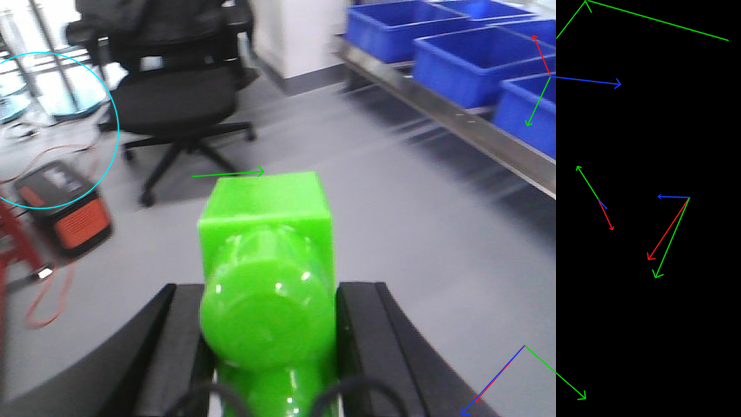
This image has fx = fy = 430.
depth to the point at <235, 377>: 3.9 in
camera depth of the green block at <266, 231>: 4.0 in
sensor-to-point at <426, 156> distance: 75.1 in
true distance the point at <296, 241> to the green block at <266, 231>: 0.3 in
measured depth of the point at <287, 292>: 3.6 in
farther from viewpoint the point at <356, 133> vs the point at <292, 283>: the point at <356, 133>
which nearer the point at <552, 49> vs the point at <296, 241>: the point at <296, 241>
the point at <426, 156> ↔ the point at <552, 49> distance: 23.7 in
